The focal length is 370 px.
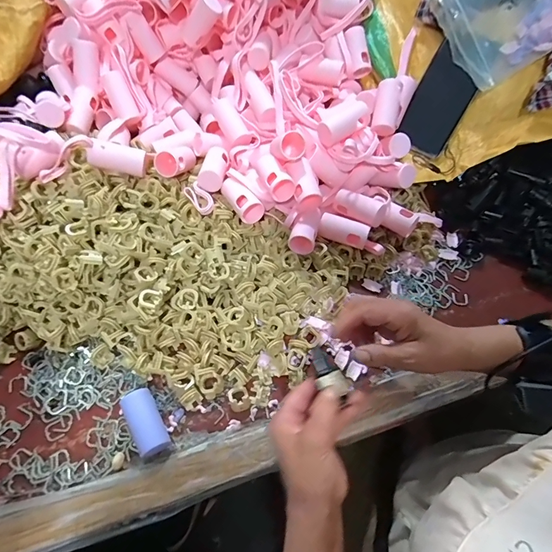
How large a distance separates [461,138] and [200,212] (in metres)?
0.363

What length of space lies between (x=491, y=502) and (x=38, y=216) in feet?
1.639

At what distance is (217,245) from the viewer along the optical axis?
43.0 centimetres

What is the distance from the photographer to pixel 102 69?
0.509 m

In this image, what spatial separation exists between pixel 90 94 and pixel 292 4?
323 millimetres

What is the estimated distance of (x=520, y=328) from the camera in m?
0.342

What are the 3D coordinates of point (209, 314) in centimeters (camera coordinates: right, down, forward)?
(-7.8, 4.6, 41.9)

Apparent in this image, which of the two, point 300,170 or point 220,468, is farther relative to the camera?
point 300,170

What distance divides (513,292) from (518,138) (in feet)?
0.659

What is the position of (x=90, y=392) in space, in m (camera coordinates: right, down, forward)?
(-0.204, 0.129, 0.392)

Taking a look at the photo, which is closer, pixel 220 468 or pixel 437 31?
pixel 220 468

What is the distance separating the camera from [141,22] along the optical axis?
0.506 metres

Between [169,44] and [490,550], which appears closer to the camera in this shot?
[490,550]

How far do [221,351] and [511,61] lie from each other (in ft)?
1.697

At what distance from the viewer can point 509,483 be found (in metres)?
0.245

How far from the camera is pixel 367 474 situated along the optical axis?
557mm

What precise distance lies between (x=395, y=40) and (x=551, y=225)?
0.344m

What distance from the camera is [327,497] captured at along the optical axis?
0.281 metres

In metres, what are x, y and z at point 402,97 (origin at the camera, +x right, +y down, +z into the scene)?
(0.163, -0.230, 0.493)

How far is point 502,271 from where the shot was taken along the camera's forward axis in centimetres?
50.0

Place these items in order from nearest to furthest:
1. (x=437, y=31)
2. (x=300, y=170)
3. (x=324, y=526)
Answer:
1. (x=324, y=526)
2. (x=300, y=170)
3. (x=437, y=31)

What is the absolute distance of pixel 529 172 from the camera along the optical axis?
1.766 ft

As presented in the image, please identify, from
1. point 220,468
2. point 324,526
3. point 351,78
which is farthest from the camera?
point 351,78
